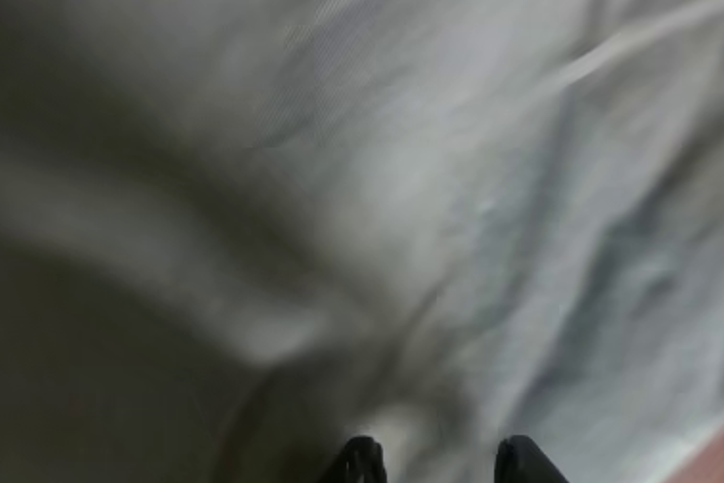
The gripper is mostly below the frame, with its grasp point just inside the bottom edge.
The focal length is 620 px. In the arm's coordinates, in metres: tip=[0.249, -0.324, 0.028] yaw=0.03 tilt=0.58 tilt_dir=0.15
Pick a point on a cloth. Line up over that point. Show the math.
Cloth: pixel (433, 177)
Where the gripper would land: (342, 366)
Gap right in the image ≈ 0.021 m
Gap up in the image ≈ 0.035 m
Image right, in the arm's axes = (cos(yaw), sin(yaw)) = (cos(0.03), sin(0.03)) = (1.000, 0.030)
Image up, in the arm's axes = (-sin(yaw), cos(yaw)) = (-0.030, 1.000)
Move = gap right * image right + gap up * image up = 0.021 * (1.000, 0.030) + 0.035 * (-0.030, 1.000) = (0.020, 0.036) m
Target = tip + move = (0.249, -0.324) + (0.020, 0.036) = (0.269, -0.288) m
Length of the move = sqrt(0.020^2 + 0.036^2) = 0.041 m
Lined up before the move (within 0.02 m)? 0.041 >= 0.02, so no
